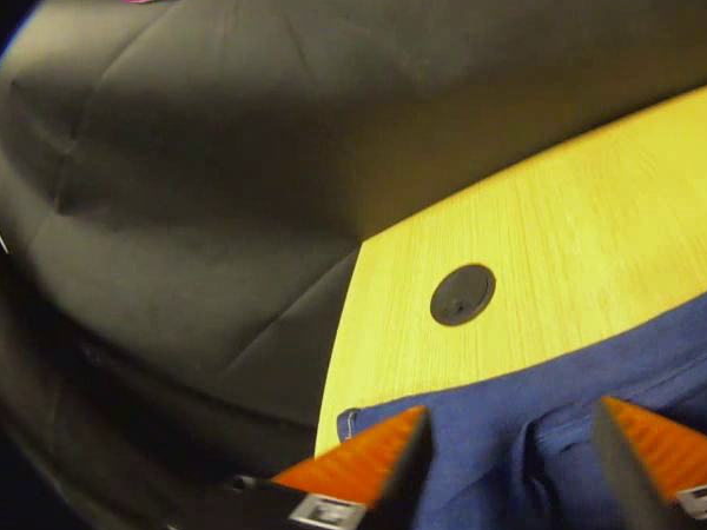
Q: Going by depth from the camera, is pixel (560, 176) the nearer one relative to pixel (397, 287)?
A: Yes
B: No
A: A
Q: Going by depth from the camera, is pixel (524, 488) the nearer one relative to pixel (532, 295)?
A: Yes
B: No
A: A
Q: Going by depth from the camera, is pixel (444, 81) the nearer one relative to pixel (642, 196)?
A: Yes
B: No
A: B
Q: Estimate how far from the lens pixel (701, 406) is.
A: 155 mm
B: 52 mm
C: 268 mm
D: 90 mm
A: D
